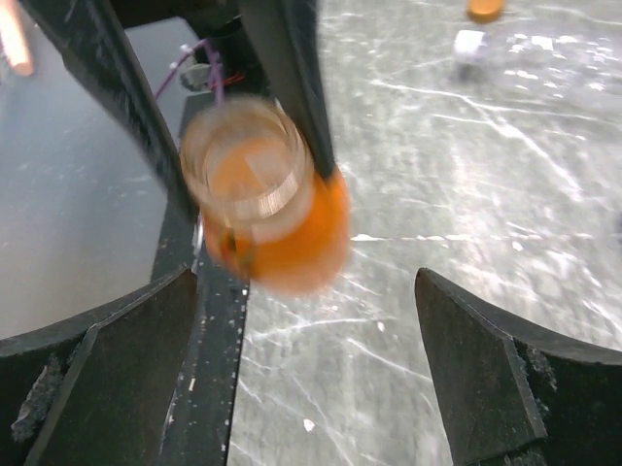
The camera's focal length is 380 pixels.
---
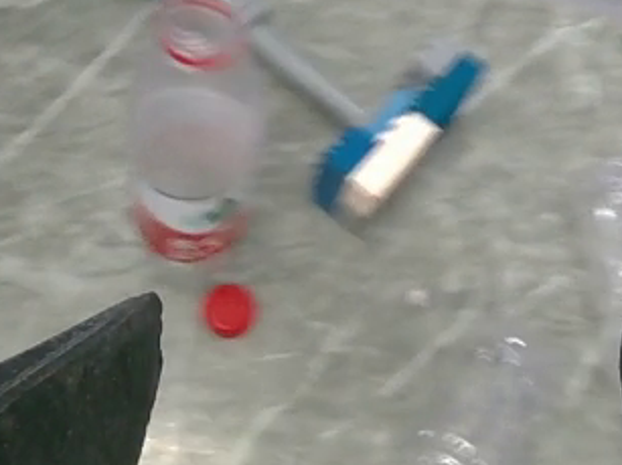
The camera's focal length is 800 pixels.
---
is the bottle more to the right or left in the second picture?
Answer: left
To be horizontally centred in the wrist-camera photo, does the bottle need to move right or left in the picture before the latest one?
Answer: left
